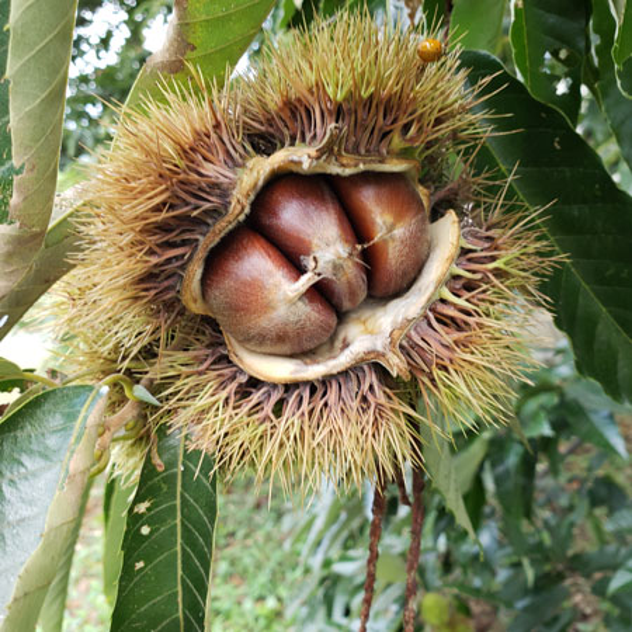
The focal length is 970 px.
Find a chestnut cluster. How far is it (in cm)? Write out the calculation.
Location: (315, 256)
Endpoints: (214, 315), (419, 197)
Size in pixels = sqrt((419 - 214)^2 + (315 - 197)^2) = 237 px
Physical size: about 4.8 cm
Depth = focal length * physical size / size in pixels = 970 * 4.8 / 237 = 19.6 cm
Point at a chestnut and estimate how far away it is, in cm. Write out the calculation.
Location: (264, 297)
Endpoints: (212, 250), (316, 346)
Size in pixels = sqrt((316 - 212)^2 + (346 - 250)^2) = 142 px
Physical size: about 2.8 cm
Depth = focal length * physical size / size in pixels = 970 * 2.8 / 142 = 19.1 cm
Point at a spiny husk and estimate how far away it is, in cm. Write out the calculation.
Location: (202, 187)
Endpoints: (84, 225), (535, 297)
Size in pixels = sqrt((535 - 84)^2 + (297 - 225)^2) = 457 px
Physical size: about 9.1 cm
Depth = focal length * physical size / size in pixels = 970 * 9.1 / 457 = 19.3 cm
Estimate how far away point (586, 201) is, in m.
0.214
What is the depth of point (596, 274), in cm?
21.7
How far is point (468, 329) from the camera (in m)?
0.192
